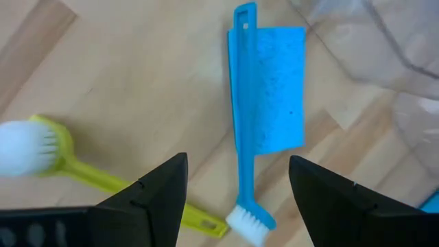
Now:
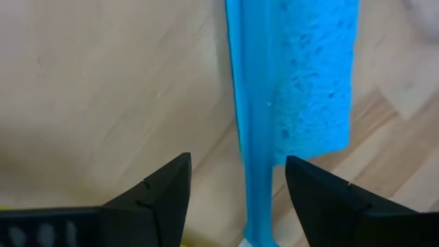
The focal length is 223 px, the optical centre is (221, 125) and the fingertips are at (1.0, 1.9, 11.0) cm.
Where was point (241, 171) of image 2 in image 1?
[236, 158]
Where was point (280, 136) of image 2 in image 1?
[260, 137]
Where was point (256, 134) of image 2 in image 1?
[245, 133]
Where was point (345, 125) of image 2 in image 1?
[301, 131]
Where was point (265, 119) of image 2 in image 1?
[251, 124]
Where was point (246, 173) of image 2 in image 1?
[238, 160]
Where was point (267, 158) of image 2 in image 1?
[251, 151]
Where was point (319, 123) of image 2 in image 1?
[284, 129]
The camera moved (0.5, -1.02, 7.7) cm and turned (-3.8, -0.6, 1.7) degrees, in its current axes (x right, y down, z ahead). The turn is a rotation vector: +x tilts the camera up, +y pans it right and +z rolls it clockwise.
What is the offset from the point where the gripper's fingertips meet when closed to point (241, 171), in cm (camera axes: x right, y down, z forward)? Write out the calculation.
Match in image 1: (236, 158)
Lens distortion: small
Corrected for the turn = (236, 158) rotated by (3.8, 0.6, -1.7) degrees = (239, 143)
Parallax in y = 143 - 171 = -28 px
Pixels from centre = 143 - 125 = 18 px
Depth = (focal length · move down - pixels from centre · move ahead) / parallax = (223 · (-1.02) - 18 · 7.7) / (-28) = (-227.46 - 138.6) / (-28) = -366.06 / (-28) = 13.1 cm
Right of the camera = (x - centre x) · depth / focal length = (241 - 221) · 13.1 / 223 = 1.2 cm
Down from the camera = (y - centre y) · depth / focal length = (171 - 125) · 13.1 / 223 = 2.7 cm
Offset = (right, down, depth) - fingertips = (1.2, 2.7, 13.1) - (1.0, 1.9, 11.0) = (0.2, 0.8, 2.1) cm
Between the fingers? no
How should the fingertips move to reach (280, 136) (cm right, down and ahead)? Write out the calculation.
Match in image 1: (260, 137)
Lens distortion: small, but the parallax is too slight for a reliable depth
Depth by eye ≈ 11.4 cm
Right of the camera = (x - centre x) · depth / focal length = (280 - 221) · 11.4 / 223 = 3.0 cm
Down from the camera = (y - centre y) · depth / focal length = (136 - 125) · 11.4 / 223 = 0.6 cm
Offset = (right, down, depth) - fingertips = (3.0, 0.6, 11.4) - (1.0, 1.9, 11.0) = (2.0, -1.3, 0.4) cm
Between the fingers? maybe
